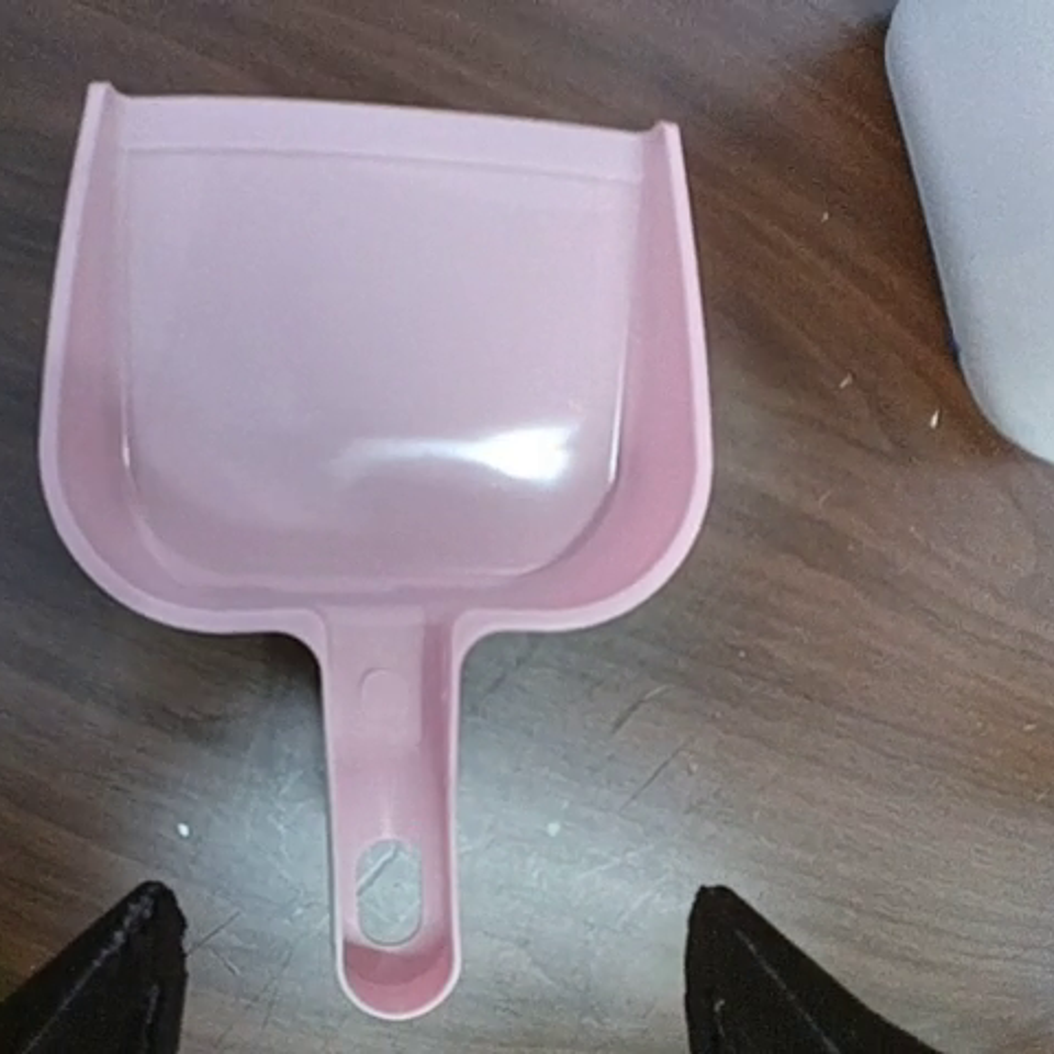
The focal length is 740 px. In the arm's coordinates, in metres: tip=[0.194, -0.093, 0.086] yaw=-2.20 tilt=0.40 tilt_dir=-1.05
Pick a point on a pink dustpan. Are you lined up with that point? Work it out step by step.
Pink dustpan: pixel (376, 411)
Going straight down, the gripper lands at: (395, 806)
Gap right in the picture ≈ 0.000 m
Gap up in the picture ≈ 0.080 m
Picture right, in the arm's axes = (cos(yaw), sin(yaw)) = (cos(-2.20), sin(-2.20)) = (-0.589, -0.808)
Picture up, in the arm's axes = (-sin(yaw), cos(yaw)) = (0.808, -0.589)
Move = gap right × picture right + gap up × picture up = 0.000 × (-0.589, -0.808) + 0.080 × (0.808, -0.589) = (0.065, -0.047) m
Goal = tip + move = (0.194, -0.093) + (0.065, -0.047) = (0.259, -0.140) m
Distance to move = √(0.065² + (-0.047)²) = 0.080 m
Lined up (within 0.02 m)? 0.080 ≥ 0.02, so no
